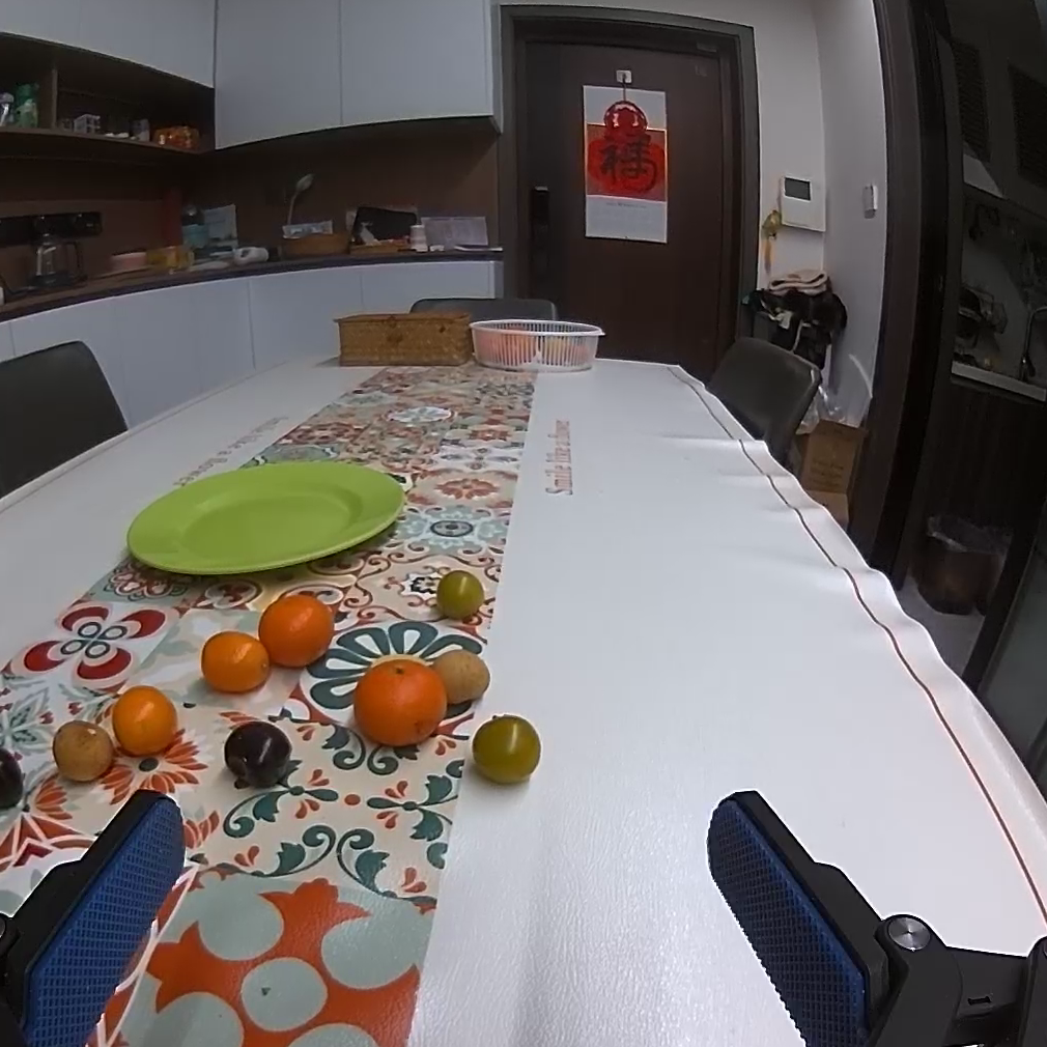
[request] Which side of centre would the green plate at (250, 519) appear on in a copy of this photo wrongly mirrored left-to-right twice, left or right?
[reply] left
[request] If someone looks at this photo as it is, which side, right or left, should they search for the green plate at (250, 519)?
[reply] left
